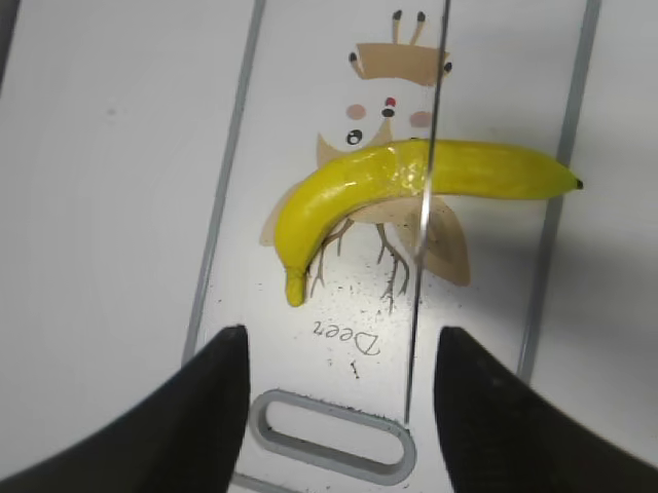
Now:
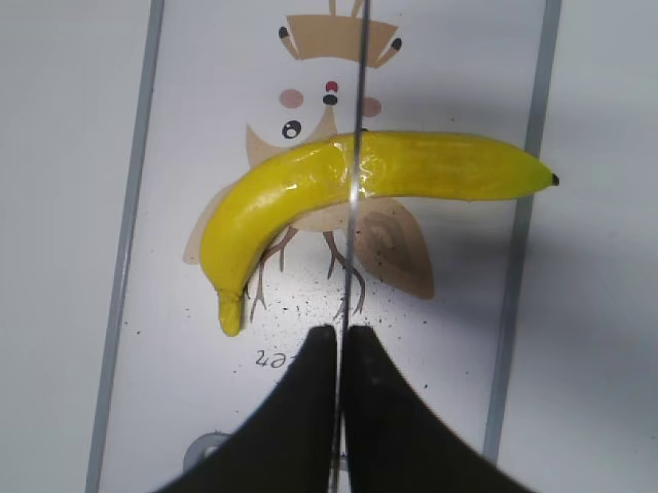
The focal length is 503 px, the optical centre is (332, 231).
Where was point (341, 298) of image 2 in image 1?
[388, 281]
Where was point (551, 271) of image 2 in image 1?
[577, 268]
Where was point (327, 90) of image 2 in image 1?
[386, 105]
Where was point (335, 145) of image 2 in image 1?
[389, 149]
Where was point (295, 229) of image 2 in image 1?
[352, 220]
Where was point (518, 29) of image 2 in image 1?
[555, 56]
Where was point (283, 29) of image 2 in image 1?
[352, 54]
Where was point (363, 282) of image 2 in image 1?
[408, 269]
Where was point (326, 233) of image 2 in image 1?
[378, 225]
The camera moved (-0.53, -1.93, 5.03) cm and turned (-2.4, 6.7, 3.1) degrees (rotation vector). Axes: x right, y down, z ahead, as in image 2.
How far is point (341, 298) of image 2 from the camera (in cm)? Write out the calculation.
Match in image 1: (388, 281)
Lens distortion: small
Corrected for the turn = (388, 281) rotated by (2.4, -6.7, -3.1) degrees = (331, 258)
Shift in y = 258 - 298 = -40 px
Pixels from centre = 258 - 231 = 27 px
Depth = (focal length * move down - pixels from centre * move ahead) / shift = (503 * (-1.93) - 27 * 5.03) / (-40) = (-970.79 - 135.81) / (-40) = -1106.6 / (-40) = 27.7 cm
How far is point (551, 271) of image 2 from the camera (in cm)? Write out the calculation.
Match in image 1: (577, 268)
Lens distortion: small
Corrected for the turn = (577, 268) rotated by (2.4, -6.7, -3.1) degrees = (509, 235)
Shift in x = 509 - 551 = -42 px
Pixels from centre = 509 - 332 = 177 px
Depth = (focal length * move right - pixels from centre * move ahead) / shift = (503 * (-0.53) - 177 * 5.03) / (-42) = (-266.59 - 890.31) / (-42) = -1156.9 / (-42) = 27.5 cm
